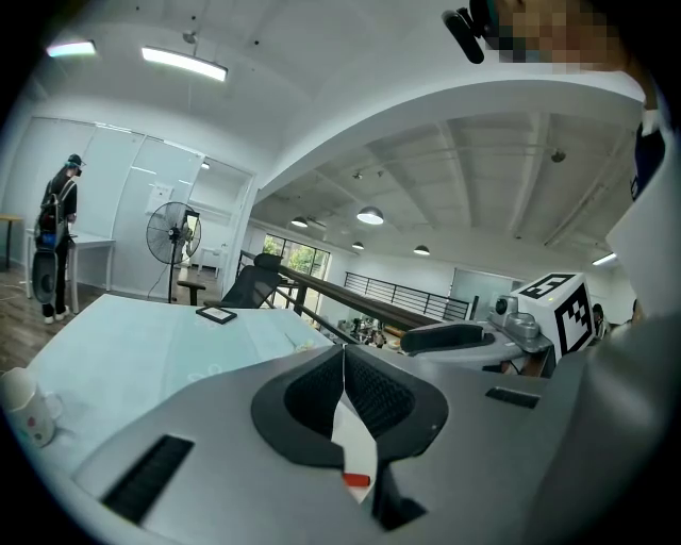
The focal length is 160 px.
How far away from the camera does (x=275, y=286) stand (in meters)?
1.250

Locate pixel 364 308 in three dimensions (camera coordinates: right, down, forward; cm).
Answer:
(10.2, 17.7, 72.6)

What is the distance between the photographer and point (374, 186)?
13.121 feet

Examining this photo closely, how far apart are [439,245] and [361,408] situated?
21.179 ft

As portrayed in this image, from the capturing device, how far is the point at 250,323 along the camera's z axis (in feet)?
2.109

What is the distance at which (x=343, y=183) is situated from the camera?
162.33 inches

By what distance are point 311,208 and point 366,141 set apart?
520.8cm

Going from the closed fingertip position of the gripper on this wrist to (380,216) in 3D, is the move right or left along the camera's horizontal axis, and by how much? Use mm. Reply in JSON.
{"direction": "right", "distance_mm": 694}

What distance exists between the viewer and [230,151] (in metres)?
2.011

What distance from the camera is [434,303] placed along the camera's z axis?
18.032 ft

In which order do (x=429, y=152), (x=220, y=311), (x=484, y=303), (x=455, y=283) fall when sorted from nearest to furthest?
(x=220, y=311)
(x=429, y=152)
(x=484, y=303)
(x=455, y=283)

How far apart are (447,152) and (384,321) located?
11.464 feet

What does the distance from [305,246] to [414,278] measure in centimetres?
437.9

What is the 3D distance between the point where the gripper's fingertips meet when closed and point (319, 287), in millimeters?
887

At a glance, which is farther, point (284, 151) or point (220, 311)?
point (284, 151)

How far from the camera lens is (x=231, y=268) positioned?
97.55 inches

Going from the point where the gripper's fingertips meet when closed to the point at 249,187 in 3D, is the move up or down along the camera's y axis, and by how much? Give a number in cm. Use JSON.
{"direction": "up", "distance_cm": 150.3}

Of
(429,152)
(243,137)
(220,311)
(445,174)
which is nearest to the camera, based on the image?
(220,311)

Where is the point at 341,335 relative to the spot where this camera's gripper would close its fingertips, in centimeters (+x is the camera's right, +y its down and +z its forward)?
(-1.5, 30.0, 71.2)

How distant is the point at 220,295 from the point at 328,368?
131.71 inches

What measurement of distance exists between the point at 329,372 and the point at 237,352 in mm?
518

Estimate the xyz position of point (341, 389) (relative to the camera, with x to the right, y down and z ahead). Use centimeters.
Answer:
(-0.1, 7.9, 9.2)

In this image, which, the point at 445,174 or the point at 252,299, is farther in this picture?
the point at 445,174

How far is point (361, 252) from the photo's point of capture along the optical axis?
21.432 feet

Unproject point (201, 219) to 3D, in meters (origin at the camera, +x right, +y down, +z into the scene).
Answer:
(-3.739, -1.336, 3.361)

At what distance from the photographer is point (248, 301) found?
120.2 cm

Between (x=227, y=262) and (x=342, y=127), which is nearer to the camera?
(x=342, y=127)
